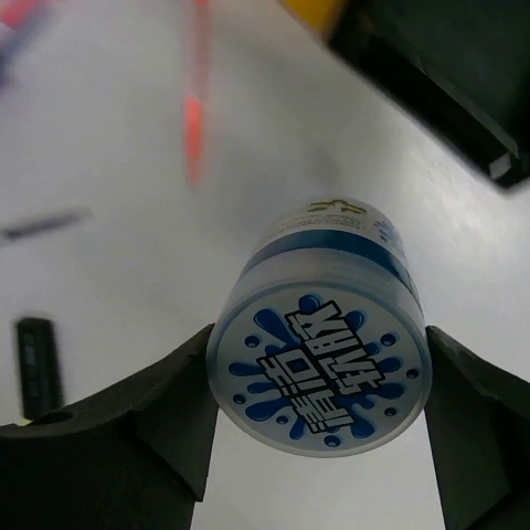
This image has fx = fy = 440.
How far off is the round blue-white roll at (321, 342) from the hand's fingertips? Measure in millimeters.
39 mm
